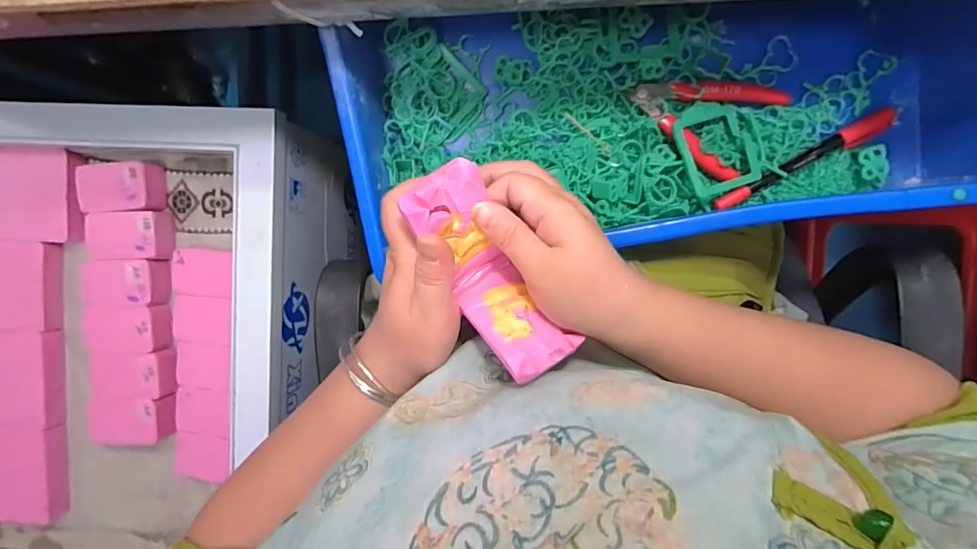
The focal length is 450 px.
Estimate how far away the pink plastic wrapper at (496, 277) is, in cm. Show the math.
Edge pixels: (430, 173), (551, 369)
Actual size parallel to the image plane ~ 13.0 cm
Size in pixels = sqrt((551 - 430)**2 + (369 - 173)**2) = 230 px
Distance = focal length * actual size / size in pixels = 450 * 13.0 / 230 = 25.4 cm
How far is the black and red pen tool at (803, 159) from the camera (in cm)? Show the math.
Edge pixels: (713, 204), (898, 112)
Actual size parallel to the image plane ~ 15.5 cm
Size in pixels = sqrt((898 - 713)**2 + (204 - 112)**2) = 207 px
Distance = focal length * actual size / size in pixels = 450 * 15.5 / 207 = 33.7 cm
